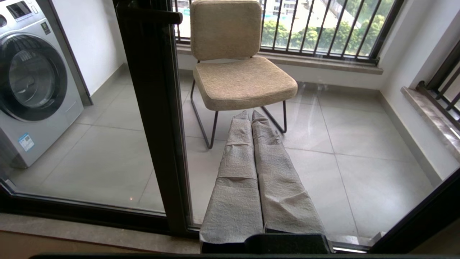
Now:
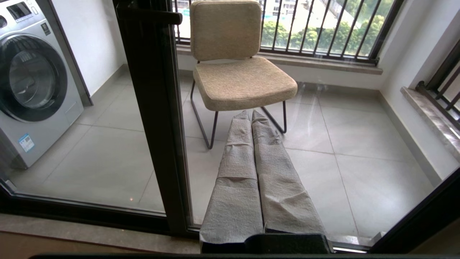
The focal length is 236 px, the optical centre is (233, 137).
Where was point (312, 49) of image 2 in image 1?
[312, 48]
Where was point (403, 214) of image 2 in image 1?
[403, 214]
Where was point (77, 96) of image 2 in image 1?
[77, 95]
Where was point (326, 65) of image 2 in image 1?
[326, 65]
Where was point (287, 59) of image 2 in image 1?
[287, 59]
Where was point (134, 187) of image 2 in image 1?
[134, 187]
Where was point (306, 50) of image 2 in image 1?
[306, 49]
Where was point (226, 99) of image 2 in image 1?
[226, 99]
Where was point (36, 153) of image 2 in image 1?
[36, 152]
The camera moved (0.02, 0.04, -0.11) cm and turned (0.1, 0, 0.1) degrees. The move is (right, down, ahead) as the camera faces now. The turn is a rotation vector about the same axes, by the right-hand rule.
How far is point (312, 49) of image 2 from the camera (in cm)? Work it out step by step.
Match in image 1: (312, 48)
Lens distortion: small
With the camera's turn undone = (312, 48) rotated by (-0.1, 0, -0.1) degrees = (312, 48)
Parallax in y = 48 - 49 = -1 px, too small to triangulate
Estimated depth ~ 213.6 cm
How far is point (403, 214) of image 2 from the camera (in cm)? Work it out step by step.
Match in image 1: (403, 214)
Lens distortion: small
With the camera's turn undone = (403, 214) rotated by (-0.1, 0, -0.1) degrees = (403, 214)
Parallax in x = 403 - 403 = 0 px, too small to triangulate
Estimated depth ~ 135.0 cm
